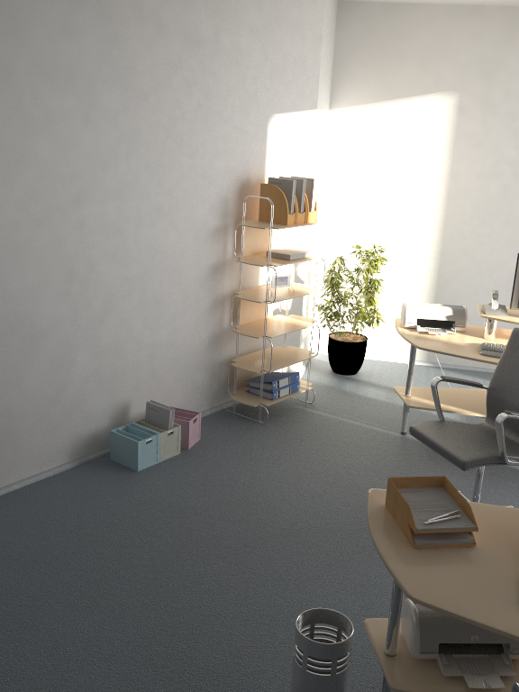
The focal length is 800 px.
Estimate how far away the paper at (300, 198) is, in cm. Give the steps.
Edge pixels: (291, 176), (291, 218)
Physical size ≈ 28.8 cm
Size in pixels = 218 - 176 = 42 px
Depth = focal length × physical size / size in pixels = 800 × 28.8 / 42 = 548.6 cm
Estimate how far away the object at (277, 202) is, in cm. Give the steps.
Edge pixels: (275, 185), (275, 224)
Physical size ≈ 26.8 cm
Size in pixels = 224 - 185 = 39 px
Depth = focal length × physical size / size in pixels = 800 × 26.8 / 39 = 549.7 cm
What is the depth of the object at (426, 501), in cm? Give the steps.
Edge pixels: (386, 506), (471, 504)
Physical size ≈ 30.3 cm
Size in pixels = √((471 - 386)² + (506 - 504)²) = 85 px
Depth = focal length × physical size / size in pixels = 800 × 30.3 / 85 = 285.2 cm
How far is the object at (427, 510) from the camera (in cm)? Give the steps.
Edge pixels: (405, 533), (471, 533)
Physical size ≈ 23.7 cm
Size in pixels = 471 - 405 = 66 px
Depth = focal length × physical size / size in pixels = 800 × 23.7 / 66 = 287.3 cm
